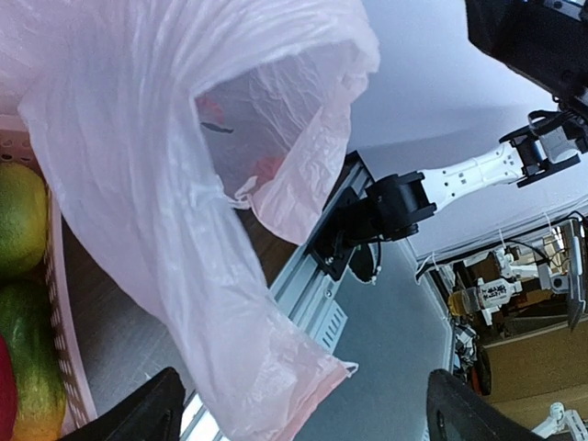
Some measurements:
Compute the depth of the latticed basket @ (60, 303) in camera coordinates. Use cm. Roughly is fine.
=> 12 cm
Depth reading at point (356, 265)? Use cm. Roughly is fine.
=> 49 cm
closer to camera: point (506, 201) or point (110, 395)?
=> point (110, 395)
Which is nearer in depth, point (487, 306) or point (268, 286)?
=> point (268, 286)
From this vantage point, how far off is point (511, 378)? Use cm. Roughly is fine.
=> 188 cm
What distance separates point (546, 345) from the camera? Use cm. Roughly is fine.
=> 188 cm
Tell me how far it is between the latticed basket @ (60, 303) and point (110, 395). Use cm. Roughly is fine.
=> 11 cm
